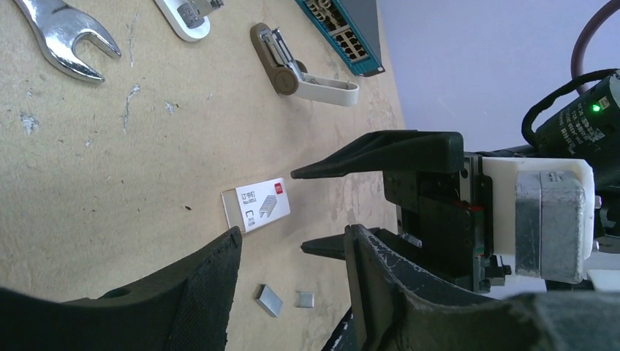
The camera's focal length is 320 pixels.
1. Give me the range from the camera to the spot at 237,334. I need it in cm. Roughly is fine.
about 21 centimeters
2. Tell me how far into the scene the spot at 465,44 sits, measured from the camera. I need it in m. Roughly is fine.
about 0.66 meters
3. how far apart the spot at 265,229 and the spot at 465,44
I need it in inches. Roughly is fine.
about 25 inches
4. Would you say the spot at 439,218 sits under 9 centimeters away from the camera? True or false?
false
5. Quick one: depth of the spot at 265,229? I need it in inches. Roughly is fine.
about 10 inches
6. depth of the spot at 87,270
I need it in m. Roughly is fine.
about 0.14 meters
